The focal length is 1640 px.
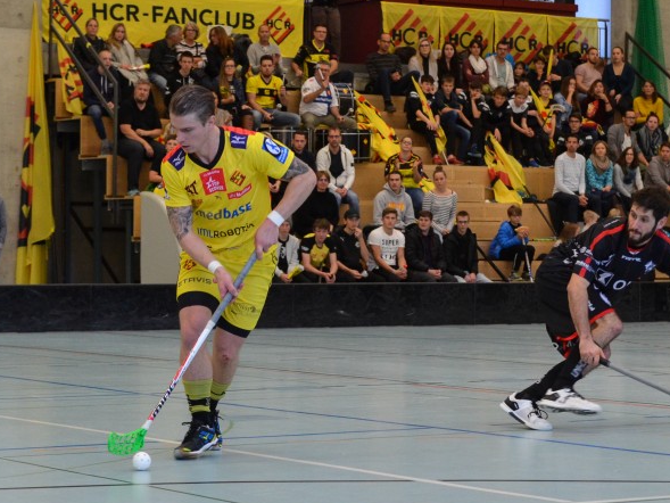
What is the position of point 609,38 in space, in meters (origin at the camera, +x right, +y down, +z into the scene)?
(4.64, -3.61, 27.86)

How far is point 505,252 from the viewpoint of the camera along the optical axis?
69.2 ft

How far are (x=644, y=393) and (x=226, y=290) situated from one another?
4.48m

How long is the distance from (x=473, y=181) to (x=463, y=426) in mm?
14454

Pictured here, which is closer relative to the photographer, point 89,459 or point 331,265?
point 89,459

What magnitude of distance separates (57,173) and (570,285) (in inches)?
596

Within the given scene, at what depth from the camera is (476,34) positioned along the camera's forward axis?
25868 millimetres

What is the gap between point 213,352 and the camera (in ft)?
23.7

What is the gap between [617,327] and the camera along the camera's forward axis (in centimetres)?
837

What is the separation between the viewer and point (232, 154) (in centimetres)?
691

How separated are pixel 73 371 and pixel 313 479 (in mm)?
5829

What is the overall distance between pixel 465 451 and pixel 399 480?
1.04 m

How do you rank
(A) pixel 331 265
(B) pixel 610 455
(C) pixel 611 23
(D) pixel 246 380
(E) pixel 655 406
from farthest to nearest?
1. (C) pixel 611 23
2. (A) pixel 331 265
3. (D) pixel 246 380
4. (E) pixel 655 406
5. (B) pixel 610 455

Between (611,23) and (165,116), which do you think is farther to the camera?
(611,23)

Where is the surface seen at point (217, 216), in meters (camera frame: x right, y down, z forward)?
(-0.50, -0.15, 7.00)

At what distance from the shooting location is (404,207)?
2011 centimetres

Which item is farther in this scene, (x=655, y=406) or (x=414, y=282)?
(x=414, y=282)

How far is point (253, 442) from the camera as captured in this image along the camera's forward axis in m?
7.59

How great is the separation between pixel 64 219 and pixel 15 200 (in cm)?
155

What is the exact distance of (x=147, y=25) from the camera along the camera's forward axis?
898 inches

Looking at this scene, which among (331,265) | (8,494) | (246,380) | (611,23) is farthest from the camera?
(611,23)

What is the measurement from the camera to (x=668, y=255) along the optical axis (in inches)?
321

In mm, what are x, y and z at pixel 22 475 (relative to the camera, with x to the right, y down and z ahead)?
(-1224, 875, 6407)
